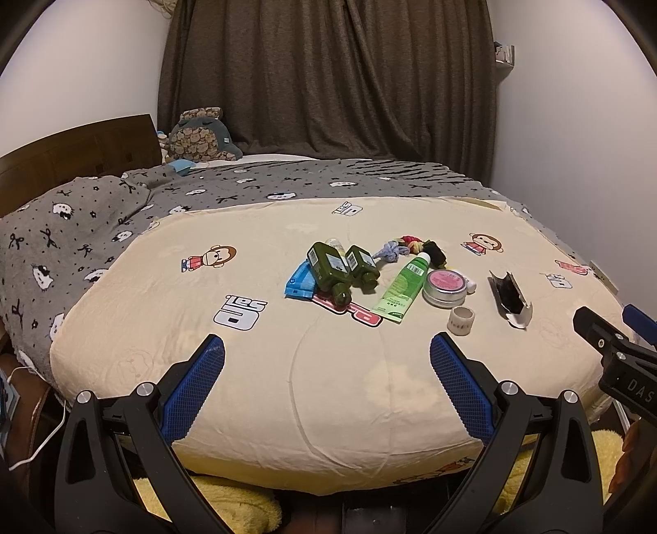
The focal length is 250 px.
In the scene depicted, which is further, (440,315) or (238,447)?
(440,315)

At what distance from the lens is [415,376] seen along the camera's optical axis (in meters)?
0.245

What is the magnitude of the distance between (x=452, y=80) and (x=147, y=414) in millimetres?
2093

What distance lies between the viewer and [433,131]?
1.537 metres

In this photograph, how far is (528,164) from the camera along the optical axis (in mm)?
1272

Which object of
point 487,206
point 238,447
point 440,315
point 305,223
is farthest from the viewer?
point 487,206

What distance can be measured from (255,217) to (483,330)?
1.870ft

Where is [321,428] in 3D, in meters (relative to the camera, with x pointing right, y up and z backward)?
(-0.007, -0.161, -0.211)

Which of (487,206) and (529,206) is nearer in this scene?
(487,206)

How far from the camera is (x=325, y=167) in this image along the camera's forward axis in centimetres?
111.6

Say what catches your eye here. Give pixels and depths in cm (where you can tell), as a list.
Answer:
- green tube (405, 286): 37.1 cm
- stuffed toy (201, 138): 141.4 cm
- torn black-and-white box (509, 294): 31.2 cm
- grey patterned blanket (82, 222)
- round tin (446, 286): 33.8 cm
- blue packet (299, 281): 36.2 cm

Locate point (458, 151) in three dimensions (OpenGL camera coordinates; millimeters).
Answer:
(982, 849, -1589)

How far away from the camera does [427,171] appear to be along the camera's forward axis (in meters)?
1.174

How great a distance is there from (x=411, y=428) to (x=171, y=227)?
2.346 ft

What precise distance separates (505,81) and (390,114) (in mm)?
1106

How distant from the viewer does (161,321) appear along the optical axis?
315 mm

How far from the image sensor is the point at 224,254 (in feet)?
1.586

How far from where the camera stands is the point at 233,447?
20.0cm
